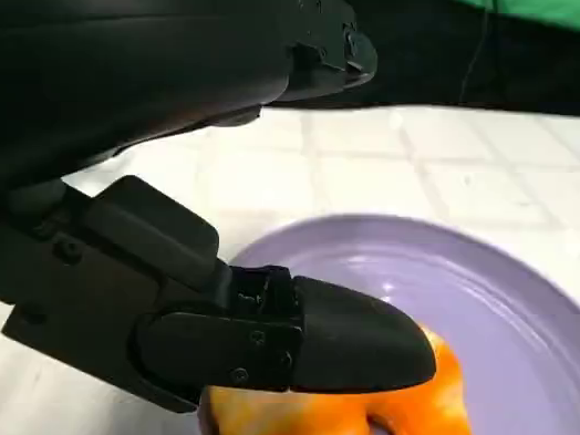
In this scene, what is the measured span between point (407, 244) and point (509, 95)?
0.58m

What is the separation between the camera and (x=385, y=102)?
2.293 ft

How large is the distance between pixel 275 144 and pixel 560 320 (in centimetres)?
26.1

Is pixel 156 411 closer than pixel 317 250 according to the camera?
Yes

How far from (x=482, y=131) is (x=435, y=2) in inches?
10.84

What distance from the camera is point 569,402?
7.94 inches

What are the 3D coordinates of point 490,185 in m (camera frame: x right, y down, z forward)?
(0.172, -0.028, 0.369)

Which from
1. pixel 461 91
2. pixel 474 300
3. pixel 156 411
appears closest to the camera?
pixel 156 411

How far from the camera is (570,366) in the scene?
21.4 cm

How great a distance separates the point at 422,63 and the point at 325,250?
1.701ft

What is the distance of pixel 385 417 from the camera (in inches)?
6.94

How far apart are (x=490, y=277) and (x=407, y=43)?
503 mm

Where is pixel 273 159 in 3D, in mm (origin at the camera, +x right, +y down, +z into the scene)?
(-14, -50, 374)

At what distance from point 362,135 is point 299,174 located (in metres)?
0.10

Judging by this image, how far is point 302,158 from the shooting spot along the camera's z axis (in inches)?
14.97

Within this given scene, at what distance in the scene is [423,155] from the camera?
15.87 inches

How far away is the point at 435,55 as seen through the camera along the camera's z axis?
0.67 metres

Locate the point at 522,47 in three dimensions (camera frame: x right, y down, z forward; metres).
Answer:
(0.368, -0.270, 0.672)

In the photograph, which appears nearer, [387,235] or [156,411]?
[156,411]

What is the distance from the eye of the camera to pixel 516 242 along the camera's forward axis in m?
0.31

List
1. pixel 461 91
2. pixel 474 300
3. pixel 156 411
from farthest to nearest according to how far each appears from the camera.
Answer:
pixel 461 91
pixel 474 300
pixel 156 411

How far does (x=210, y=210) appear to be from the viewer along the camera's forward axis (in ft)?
1.01

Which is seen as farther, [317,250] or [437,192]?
[437,192]
